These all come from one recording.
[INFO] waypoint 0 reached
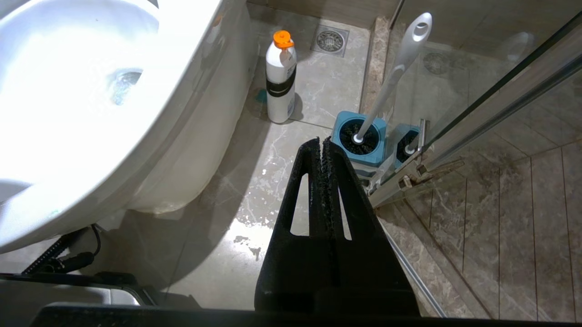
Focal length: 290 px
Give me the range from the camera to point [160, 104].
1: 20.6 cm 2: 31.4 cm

2: 31.4 cm

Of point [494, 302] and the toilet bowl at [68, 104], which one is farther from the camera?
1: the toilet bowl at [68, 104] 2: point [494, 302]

2: point [494, 302]

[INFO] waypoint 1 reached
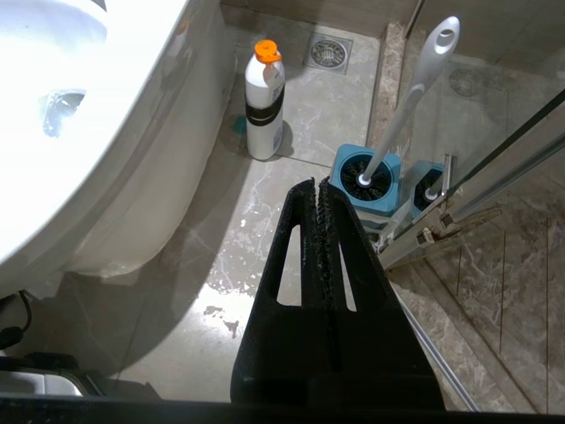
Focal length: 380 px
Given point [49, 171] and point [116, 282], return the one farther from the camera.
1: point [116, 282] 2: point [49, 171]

1: point [116, 282]

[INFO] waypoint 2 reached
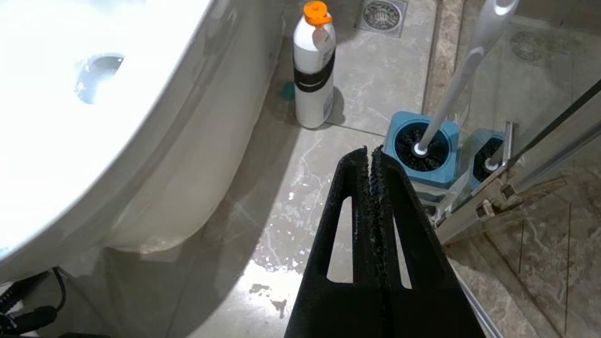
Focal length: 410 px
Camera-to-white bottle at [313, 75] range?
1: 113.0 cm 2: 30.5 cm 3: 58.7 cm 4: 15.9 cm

3: 58.7 cm

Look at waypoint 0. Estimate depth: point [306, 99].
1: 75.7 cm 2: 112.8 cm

1: 75.7 cm

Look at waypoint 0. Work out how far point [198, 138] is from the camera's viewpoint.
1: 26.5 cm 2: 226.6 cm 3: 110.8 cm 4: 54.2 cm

4: 54.2 cm

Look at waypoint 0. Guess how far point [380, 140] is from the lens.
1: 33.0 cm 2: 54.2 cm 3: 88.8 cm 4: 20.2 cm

2: 54.2 cm

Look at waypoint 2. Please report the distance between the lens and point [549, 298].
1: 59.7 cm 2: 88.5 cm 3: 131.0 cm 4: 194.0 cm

1: 59.7 cm

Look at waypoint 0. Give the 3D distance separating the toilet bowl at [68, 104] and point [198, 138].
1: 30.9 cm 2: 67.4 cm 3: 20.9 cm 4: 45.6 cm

3: 20.9 cm

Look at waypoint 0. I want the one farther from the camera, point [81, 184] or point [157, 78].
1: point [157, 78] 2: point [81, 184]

1: point [157, 78]

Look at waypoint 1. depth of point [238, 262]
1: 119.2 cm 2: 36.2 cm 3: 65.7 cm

3: 65.7 cm

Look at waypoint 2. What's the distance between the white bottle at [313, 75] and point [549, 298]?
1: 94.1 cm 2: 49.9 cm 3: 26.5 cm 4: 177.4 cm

2: 49.9 cm

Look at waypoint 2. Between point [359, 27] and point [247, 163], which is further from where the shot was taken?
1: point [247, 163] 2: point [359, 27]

2: point [359, 27]

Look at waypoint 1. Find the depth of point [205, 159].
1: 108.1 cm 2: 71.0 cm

2: 71.0 cm

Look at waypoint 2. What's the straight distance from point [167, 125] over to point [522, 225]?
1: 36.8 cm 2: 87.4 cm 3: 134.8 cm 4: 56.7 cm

4: 56.7 cm

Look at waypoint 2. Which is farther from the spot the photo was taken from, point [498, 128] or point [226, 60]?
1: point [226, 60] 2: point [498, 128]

1: point [226, 60]

